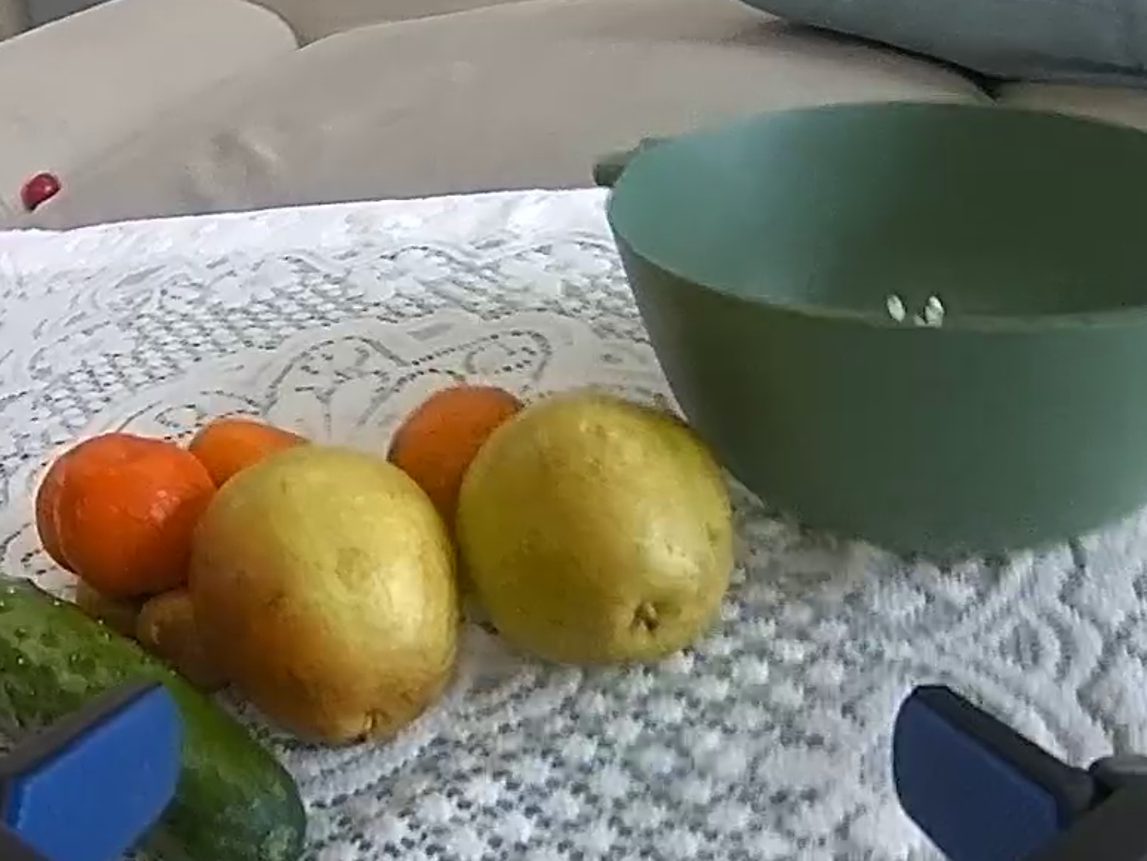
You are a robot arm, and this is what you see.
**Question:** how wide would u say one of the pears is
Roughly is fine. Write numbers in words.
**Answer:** six centimetres

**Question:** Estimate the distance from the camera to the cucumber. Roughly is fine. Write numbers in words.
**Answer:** twenty-one centimetres

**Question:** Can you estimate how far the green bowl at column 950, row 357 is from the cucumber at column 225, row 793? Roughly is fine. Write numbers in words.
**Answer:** seventeen centimetres

